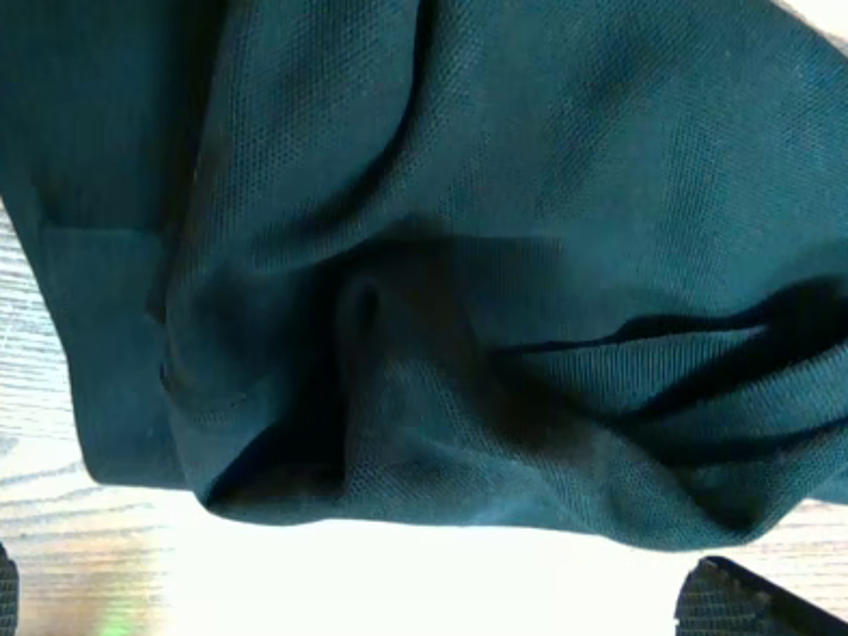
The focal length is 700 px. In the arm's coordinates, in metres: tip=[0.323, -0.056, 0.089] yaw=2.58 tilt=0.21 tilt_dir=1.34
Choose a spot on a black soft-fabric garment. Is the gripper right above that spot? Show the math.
Black soft-fabric garment: pixel (510, 249)
Spot straight below the gripper: (321, 227)
Error right in the picture ~ 0.039 m
Error up in the picture ~ 0.010 m, ignoring height (the point only appears below the landing spot because of the viewpoint)
Picture right, in the arm's axes = (cos(yaw), sin(yaw)) = (cos(2.58), sin(2.58)) = (-0.846, 0.533)
Picture up, in the arm's axes = (-sin(yaw), cos(yaw)) = (-0.533, -0.846)
Move = error right * picture right + error up * picture up = 0.039 * (-0.846, 0.533) + 0.010 * (-0.533, -0.846) = (-0.038, 0.012) m
Goal = tip + move = (0.323, -0.056) + (-0.038, 0.012) = (0.285, -0.044) m
Distance to move = sqrt((-0.038)**2 + 0.012**2) = 0.040 m
Lined up (within 0.02 m)? 0.040 >= 0.02, so no
